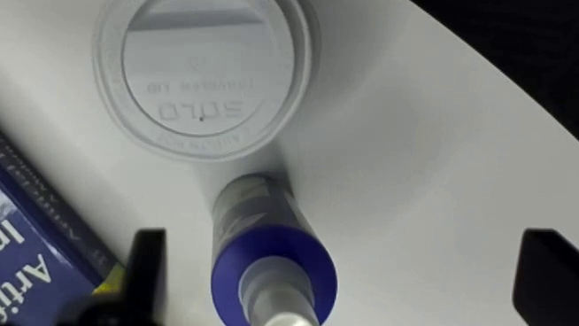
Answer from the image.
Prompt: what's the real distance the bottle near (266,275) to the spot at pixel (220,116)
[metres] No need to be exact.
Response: ~0.07 metres

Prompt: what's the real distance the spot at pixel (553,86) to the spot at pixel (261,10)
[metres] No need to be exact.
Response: ~1.13 metres

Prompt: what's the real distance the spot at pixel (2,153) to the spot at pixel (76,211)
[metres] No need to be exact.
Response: ~0.06 metres

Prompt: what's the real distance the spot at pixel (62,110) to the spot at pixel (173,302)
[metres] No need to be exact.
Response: ~0.13 metres

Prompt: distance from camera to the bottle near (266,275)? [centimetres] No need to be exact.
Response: The depth is 23 centimetres.

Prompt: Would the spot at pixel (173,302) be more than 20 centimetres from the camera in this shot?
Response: yes

